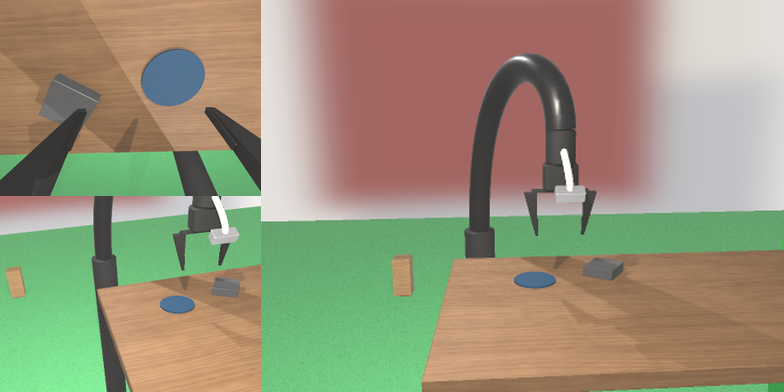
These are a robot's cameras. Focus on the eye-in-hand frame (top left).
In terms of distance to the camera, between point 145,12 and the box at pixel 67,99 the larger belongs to the box at pixel 67,99.
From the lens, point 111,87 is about 0.228 m away.
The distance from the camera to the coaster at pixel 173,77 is 0.213 m.
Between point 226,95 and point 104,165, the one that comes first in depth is point 226,95.
